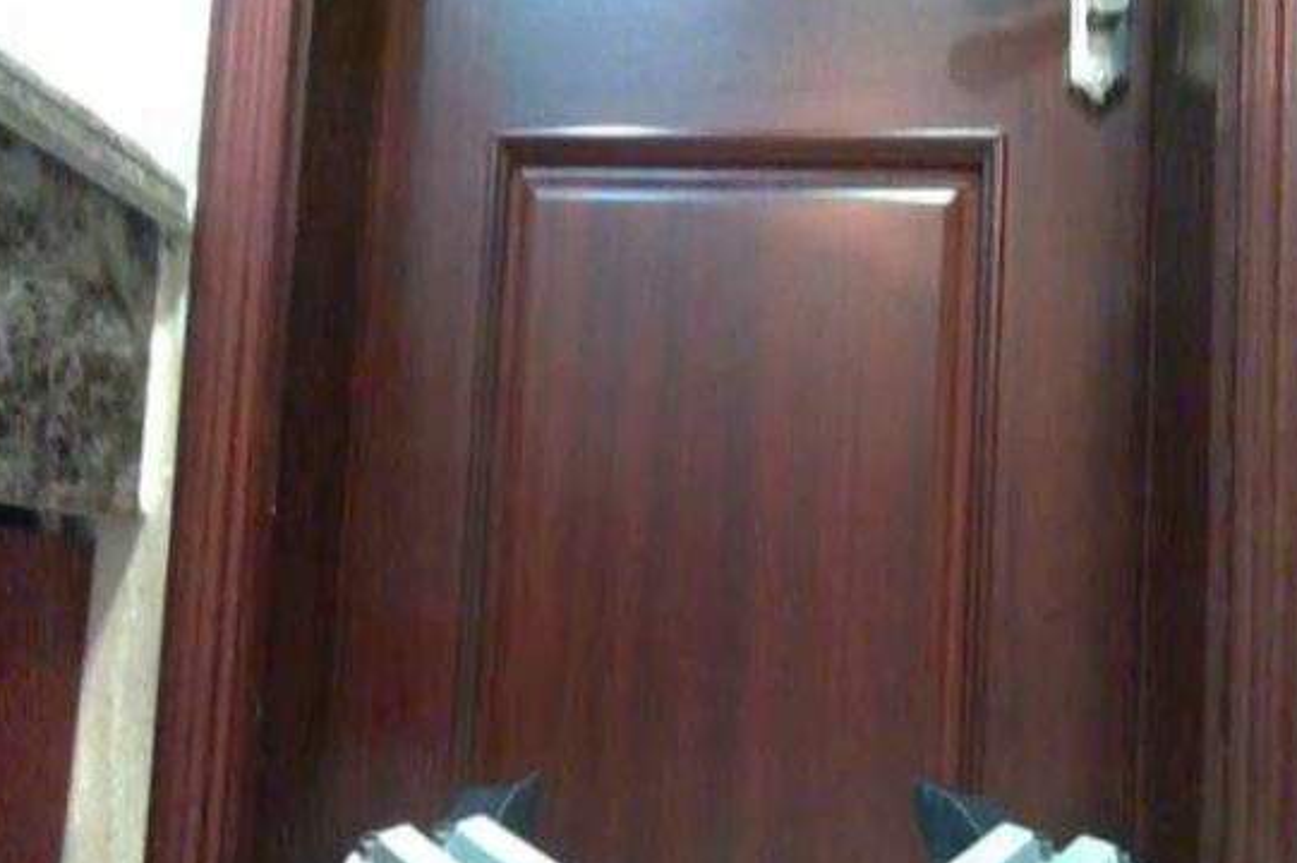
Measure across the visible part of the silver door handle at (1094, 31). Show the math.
Real size: about 4.6 cm
Edges: (1070, 31), (1130, 31)
Size in the image = 1130 - 1070 = 60 px
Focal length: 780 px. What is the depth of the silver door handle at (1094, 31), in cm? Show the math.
Distance from the camera = focal length * real size / size in the image = 780 * 4.6 / 60 = 59.8 cm
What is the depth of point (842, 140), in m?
0.666
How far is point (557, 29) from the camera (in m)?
0.708
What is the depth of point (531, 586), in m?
0.676
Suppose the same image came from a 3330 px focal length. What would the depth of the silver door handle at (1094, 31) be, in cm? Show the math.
Distance from the camera = focal length * real size / size in the image = 3330 * 4.6 / 60 = 255.3 cm
